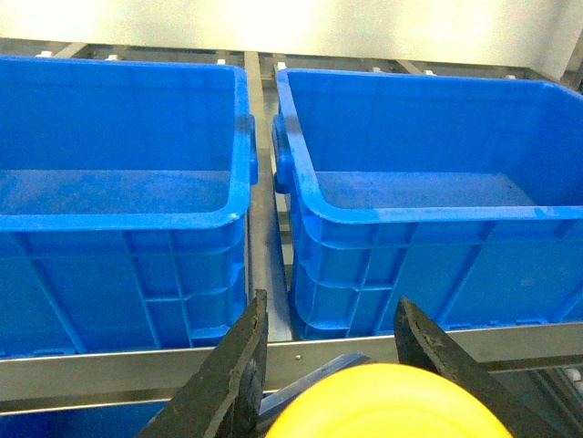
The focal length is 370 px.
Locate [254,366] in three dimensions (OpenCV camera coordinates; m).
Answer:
(-0.009, 0.031, 0.082)

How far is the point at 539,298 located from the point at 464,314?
7.5 centimetres

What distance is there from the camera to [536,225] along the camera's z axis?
10.79 inches

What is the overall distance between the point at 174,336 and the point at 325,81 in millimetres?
368

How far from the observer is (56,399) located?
32.4 centimetres

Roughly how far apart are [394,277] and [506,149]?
0.435 metres

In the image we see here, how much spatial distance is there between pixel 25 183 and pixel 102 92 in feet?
0.571

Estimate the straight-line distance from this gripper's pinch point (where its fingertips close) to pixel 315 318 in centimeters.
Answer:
23.7

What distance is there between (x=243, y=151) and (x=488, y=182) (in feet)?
1.539

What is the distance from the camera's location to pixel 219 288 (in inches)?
11.30

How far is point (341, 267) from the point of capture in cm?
28.6

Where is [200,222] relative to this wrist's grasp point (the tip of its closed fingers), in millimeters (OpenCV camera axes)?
(-70, -25, 132)

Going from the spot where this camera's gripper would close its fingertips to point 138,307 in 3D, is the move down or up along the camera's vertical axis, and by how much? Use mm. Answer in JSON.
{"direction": "down", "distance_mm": 41}

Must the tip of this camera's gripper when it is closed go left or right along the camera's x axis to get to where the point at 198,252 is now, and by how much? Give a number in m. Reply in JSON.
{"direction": "left", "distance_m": 0.076}

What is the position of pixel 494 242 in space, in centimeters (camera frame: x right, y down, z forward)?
(15.3, 1.3, 28.2)

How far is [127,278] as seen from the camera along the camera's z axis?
0.261 meters

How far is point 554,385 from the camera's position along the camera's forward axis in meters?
1.050

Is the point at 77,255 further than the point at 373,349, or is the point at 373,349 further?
the point at 373,349

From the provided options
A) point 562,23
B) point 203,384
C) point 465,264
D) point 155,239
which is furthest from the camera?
point 562,23

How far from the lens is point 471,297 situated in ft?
1.087

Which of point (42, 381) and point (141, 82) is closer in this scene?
point (42, 381)

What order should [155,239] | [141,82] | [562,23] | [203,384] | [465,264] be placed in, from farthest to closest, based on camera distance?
[562,23], [141,82], [465,264], [155,239], [203,384]

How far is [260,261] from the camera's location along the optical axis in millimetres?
416

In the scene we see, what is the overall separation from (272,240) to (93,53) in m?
0.863

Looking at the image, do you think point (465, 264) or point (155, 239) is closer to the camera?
point (155, 239)

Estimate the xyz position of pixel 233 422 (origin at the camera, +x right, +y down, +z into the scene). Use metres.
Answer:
(-0.012, 0.037, 0.069)

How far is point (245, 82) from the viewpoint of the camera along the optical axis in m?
0.429
